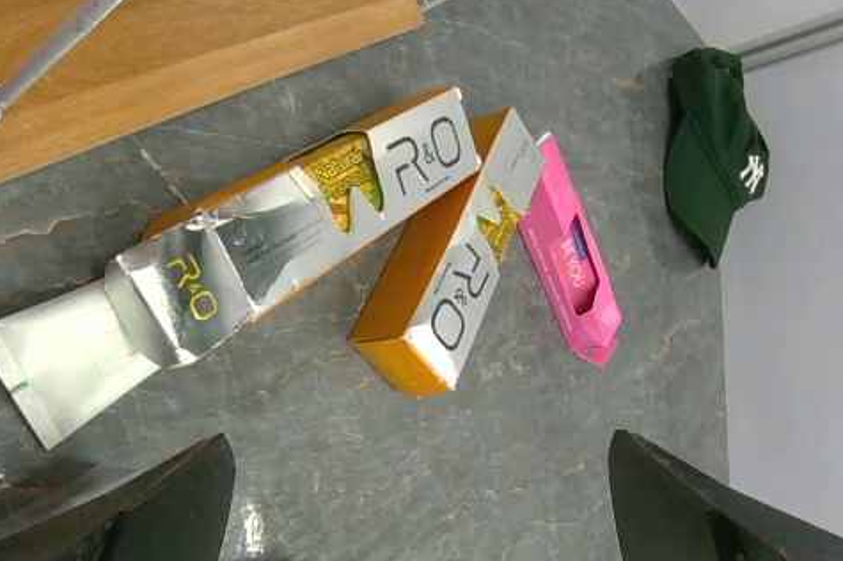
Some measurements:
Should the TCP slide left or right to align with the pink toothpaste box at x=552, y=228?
right
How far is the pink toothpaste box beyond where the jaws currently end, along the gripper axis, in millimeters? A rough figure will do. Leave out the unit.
308
